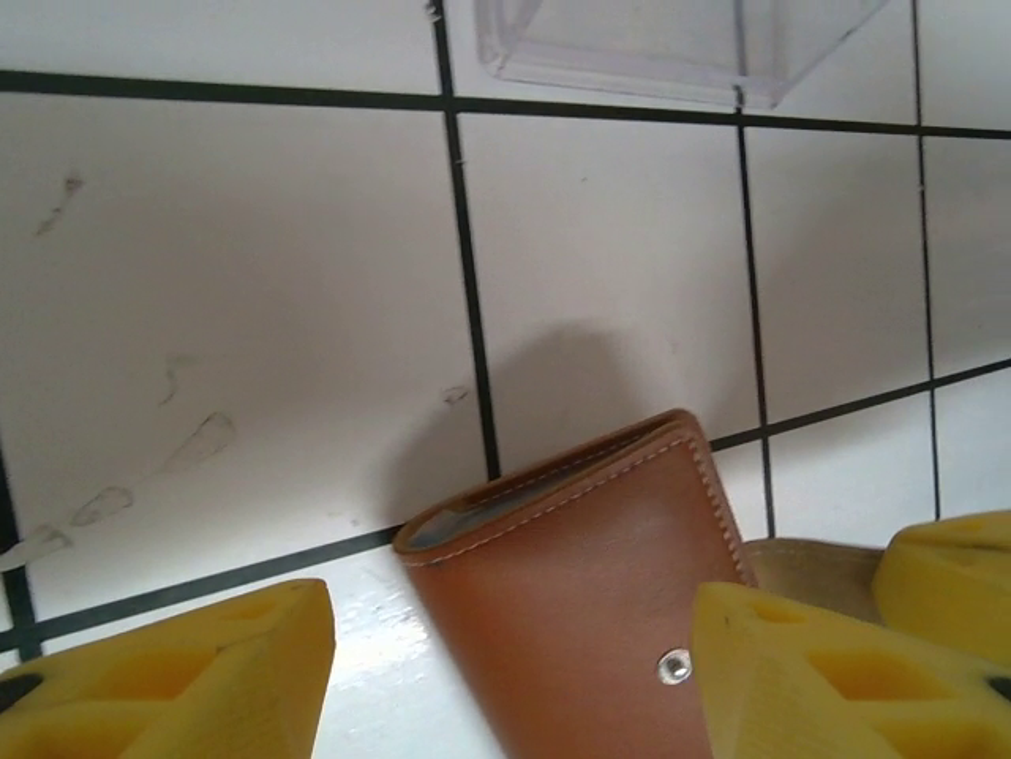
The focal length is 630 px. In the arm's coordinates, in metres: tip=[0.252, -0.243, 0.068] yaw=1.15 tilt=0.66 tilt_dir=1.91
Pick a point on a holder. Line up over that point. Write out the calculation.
Holder: at (585, 617)
Where the gripper would land: (401, 536)
Gap right in the image: about 0.035 m
Gap up in the image: about -0.018 m
Image right, in the arm's axes = (cos(yaw), sin(yaw)) = (cos(1.15), sin(1.15)) = (0.408, 0.913)
Image up, in the arm's axes = (-sin(yaw), cos(yaw)) = (-0.913, 0.408)
Move = gap right * image right + gap up * image up = 0.035 * (0.408, 0.913) + (-0.018) * (-0.913, 0.408) = (0.031, 0.025) m
New position = tip + move = (0.252, -0.243) + (0.031, 0.025) = (0.283, -0.218) m
Distance to move = sqrt(0.031^2 + 0.025^2) = 0.040 m
Lined up already (within 0.02 m)? 0.040 >= 0.02, so no
